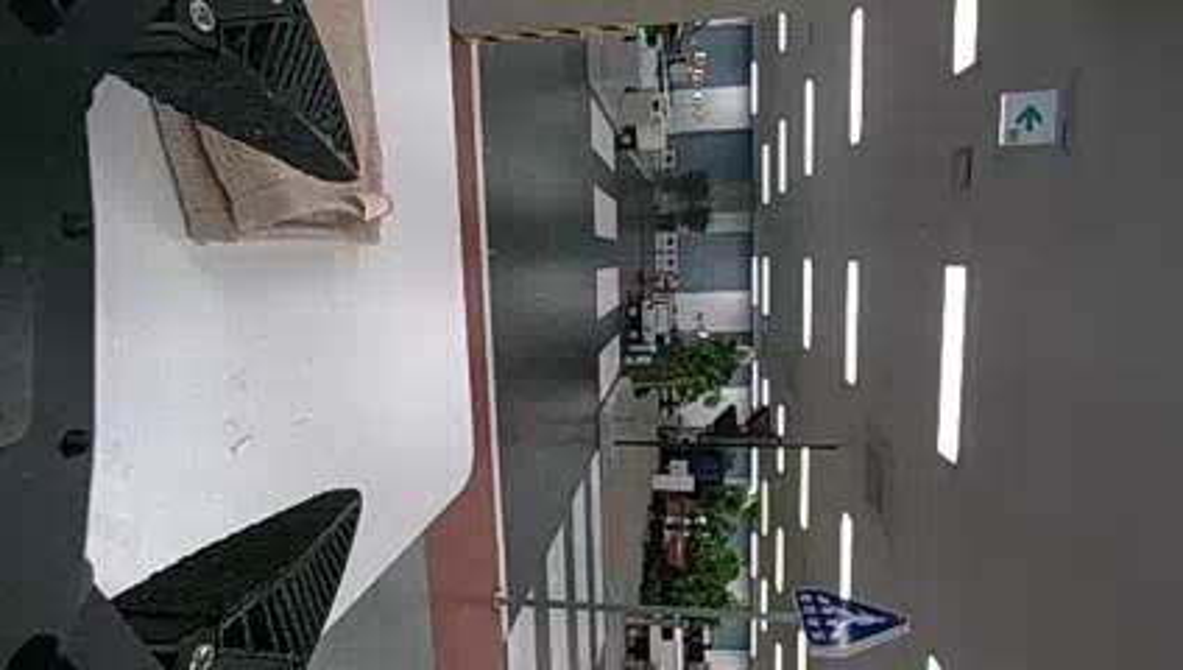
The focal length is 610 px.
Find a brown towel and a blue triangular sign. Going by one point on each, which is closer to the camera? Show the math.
Brown towel: pixel (252, 199), depth ≈ 27.4 cm
Blue triangular sign: pixel (849, 626), depth ≈ 278.2 cm
Depths: 27.4 < 278.2
Closer: brown towel
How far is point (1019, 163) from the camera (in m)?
3.066
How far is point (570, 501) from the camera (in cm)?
523.7
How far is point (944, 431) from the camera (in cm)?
390.1
